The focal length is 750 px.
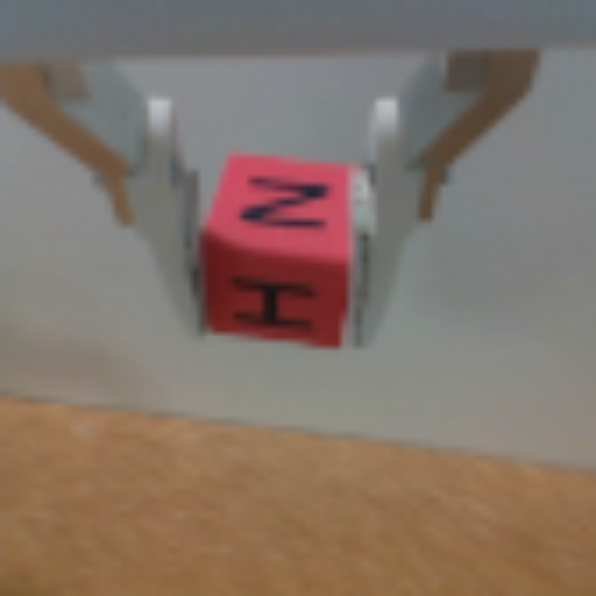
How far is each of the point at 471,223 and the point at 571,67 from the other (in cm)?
7.9

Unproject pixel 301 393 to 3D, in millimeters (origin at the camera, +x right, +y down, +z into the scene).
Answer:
(-2, 54, 422)

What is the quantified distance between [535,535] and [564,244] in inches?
6.05

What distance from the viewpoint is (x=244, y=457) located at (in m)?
0.427

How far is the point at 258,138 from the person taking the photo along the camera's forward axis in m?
0.337

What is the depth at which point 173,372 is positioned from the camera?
43.1 centimetres

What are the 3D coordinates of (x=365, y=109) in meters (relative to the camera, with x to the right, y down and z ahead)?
(0.026, -0.081, 0.320)

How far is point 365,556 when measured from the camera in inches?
14.83

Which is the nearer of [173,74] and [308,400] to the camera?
[173,74]

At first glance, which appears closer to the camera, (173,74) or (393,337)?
(173,74)

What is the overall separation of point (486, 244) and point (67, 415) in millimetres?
271

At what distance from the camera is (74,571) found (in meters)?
0.375

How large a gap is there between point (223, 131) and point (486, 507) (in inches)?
9.36

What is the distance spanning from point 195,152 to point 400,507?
21.3 centimetres

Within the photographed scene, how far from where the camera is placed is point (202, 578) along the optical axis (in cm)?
36.8

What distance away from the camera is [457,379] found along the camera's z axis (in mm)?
397

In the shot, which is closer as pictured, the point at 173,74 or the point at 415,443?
the point at 173,74

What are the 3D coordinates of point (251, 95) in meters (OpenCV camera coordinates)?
(-0.023, -0.089, 0.326)

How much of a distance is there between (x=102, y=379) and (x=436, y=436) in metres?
0.198

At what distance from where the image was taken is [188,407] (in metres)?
0.446

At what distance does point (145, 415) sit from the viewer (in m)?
0.454
